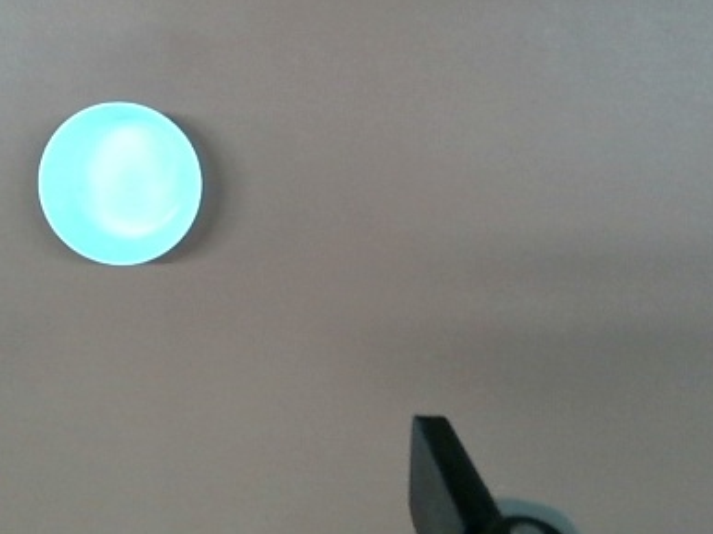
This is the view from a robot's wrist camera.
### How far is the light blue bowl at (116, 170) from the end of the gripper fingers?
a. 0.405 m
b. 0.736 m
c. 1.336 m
a

